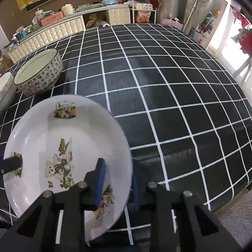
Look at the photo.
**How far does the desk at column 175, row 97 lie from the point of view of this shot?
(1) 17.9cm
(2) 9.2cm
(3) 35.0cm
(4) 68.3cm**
1

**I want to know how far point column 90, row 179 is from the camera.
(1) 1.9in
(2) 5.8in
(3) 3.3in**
3

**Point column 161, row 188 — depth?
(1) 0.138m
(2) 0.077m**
2

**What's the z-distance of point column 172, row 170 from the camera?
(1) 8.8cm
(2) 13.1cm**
2

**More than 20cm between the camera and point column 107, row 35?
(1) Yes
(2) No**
1

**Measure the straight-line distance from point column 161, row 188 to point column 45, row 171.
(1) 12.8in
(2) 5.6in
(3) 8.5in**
2

